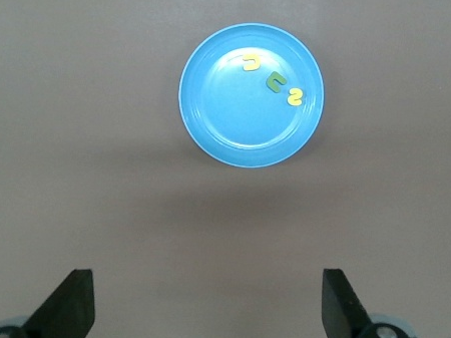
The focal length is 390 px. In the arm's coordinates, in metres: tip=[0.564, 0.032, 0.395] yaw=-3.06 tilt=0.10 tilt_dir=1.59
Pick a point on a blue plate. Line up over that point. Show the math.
Blue plate: at (231, 116)
Where the gripper would land: (228, 121)
Gap right in the picture ~ 0.004 m
Gap up in the picture ~ 0.007 m
Picture right, in the arm's axes = (cos(yaw), sin(yaw)) = (cos(-3.06), sin(-3.06)) = (-0.997, -0.082)
Picture up, in the arm's axes = (-sin(yaw), cos(yaw)) = (0.082, -0.997)
Move = gap right * picture right + gap up * picture up = 0.004 * (-0.997, -0.082) + 0.007 * (0.082, -0.997) = (-0.003, -0.007) m
Target = tip + move = (0.564, 0.032) + (-0.003, -0.007) = (0.561, 0.025) m
Distance to move = sqrt((-0.003)**2 + (-0.007)**2) = 0.008 m
Already lined up (within 0.02 m)? 0.008 < 0.02, so yes
